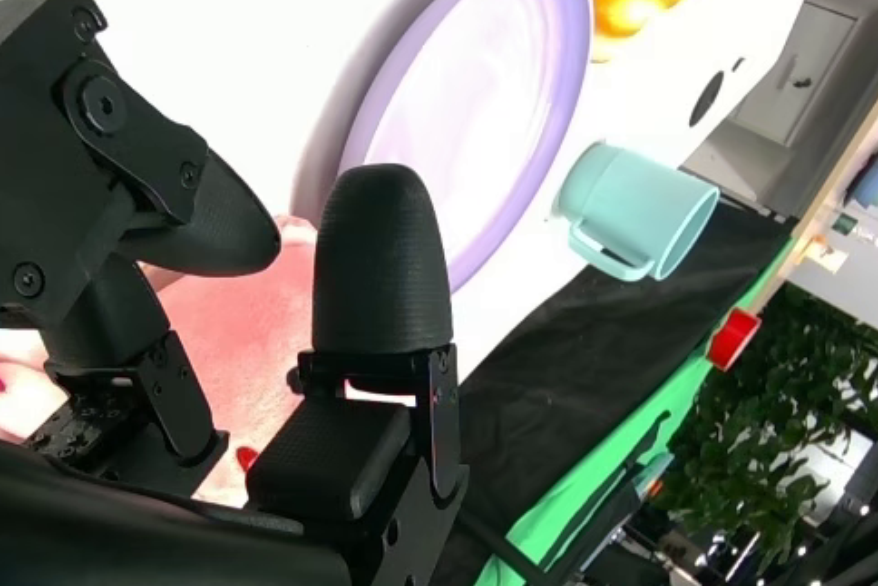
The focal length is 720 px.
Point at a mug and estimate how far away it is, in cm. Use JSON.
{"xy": [628, 207], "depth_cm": 51.1}
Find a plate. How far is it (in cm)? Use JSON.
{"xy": [483, 97], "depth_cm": 36.7}
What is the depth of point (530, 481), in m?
0.894
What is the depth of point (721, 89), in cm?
70.1
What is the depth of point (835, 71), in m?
1.684
